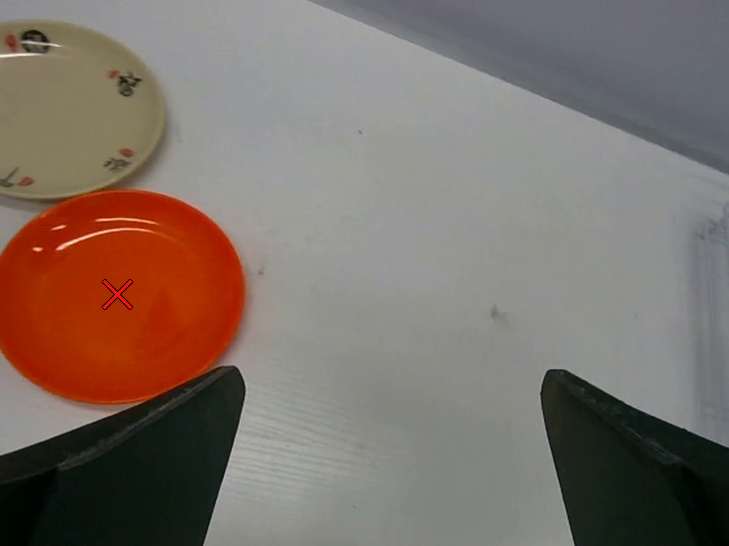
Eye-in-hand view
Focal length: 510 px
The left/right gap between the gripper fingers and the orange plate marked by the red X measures 19.5 cm left.
